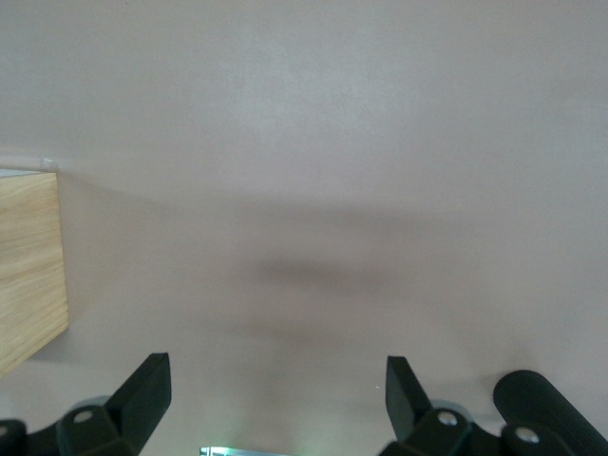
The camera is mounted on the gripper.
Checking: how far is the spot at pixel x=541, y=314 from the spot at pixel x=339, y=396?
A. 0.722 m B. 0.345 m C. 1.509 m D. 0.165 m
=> B.
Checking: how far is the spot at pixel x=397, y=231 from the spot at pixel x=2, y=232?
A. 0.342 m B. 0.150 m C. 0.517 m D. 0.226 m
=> C.
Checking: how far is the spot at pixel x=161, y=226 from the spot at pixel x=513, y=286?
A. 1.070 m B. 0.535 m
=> B.
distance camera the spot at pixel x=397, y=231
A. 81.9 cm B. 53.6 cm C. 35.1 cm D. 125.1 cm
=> B.
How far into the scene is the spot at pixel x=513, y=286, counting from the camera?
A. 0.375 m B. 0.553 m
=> B.
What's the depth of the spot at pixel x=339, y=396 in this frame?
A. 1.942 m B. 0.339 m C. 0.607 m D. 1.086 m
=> C.
